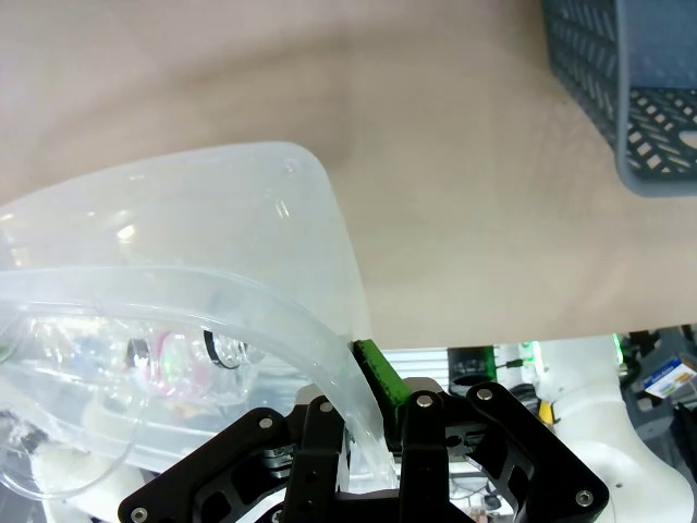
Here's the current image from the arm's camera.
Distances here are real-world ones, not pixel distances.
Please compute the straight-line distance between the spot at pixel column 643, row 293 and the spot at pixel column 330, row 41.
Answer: roughly 38.6 cm
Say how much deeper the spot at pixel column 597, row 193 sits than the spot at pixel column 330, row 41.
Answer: roughly 4.8 cm
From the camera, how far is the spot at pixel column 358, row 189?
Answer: roughly 30.5 cm
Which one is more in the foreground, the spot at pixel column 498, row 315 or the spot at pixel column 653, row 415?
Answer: the spot at pixel column 498, row 315
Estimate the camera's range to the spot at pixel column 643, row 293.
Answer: roughly 34.1 cm
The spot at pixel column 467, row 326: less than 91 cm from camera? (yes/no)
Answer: yes
